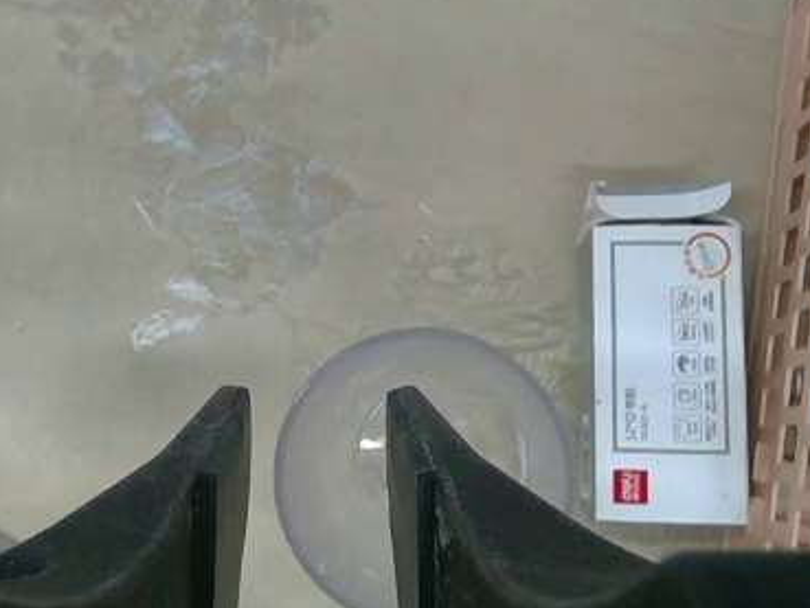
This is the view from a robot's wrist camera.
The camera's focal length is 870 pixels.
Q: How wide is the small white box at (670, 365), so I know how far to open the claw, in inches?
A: 2.1 in
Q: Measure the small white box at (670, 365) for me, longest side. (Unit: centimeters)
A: 11.1 cm end to end.
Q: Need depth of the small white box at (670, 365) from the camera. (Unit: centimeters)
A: 31.6 cm, roughly.
